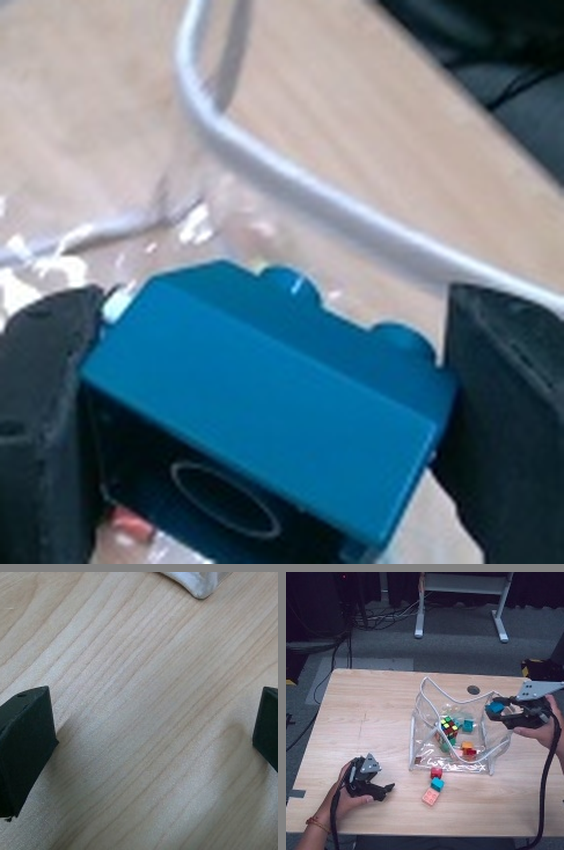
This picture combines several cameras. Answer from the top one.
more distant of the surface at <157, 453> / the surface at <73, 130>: surface at <73, 130>
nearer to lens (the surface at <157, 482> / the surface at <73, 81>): surface at <157, 482>
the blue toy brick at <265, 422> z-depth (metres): 0.083
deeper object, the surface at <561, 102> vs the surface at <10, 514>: surface at <561, 102>
